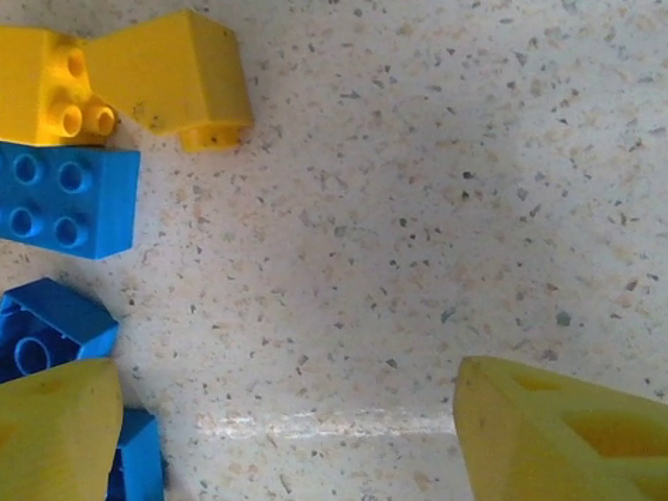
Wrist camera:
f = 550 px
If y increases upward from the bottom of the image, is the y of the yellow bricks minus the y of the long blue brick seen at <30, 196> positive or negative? positive
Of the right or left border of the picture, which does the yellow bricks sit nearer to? left
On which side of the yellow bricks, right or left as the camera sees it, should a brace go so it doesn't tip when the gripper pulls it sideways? right
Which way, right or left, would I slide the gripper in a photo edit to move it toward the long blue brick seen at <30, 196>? left
